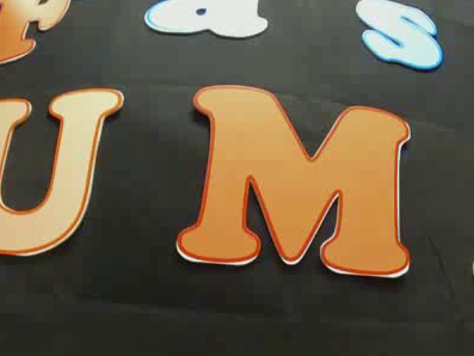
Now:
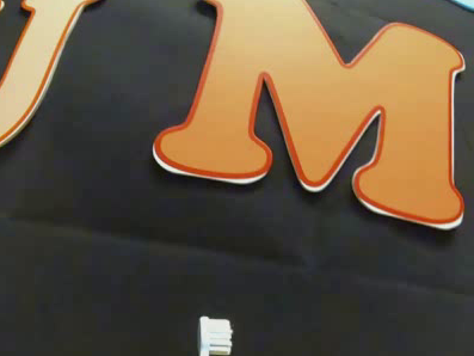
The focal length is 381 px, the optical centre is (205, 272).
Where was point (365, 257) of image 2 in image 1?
[340, 309]
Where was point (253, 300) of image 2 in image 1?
[258, 345]
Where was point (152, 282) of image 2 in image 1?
[180, 339]
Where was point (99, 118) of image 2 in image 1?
[127, 219]
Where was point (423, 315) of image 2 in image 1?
[395, 349]
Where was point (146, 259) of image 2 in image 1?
[175, 323]
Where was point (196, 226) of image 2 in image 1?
[208, 298]
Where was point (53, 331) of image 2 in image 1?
out of view
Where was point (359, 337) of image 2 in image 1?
out of view
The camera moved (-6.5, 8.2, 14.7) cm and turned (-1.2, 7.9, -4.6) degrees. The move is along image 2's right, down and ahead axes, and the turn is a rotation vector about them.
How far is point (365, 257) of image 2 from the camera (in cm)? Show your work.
In image 1: (340, 309)
Lens distortion: too large to triangulate
Depth ≈ 40.3 cm
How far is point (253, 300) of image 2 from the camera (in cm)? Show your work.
In image 1: (258, 345)
Lens distortion: too large to triangulate
Depth ≈ 40.2 cm
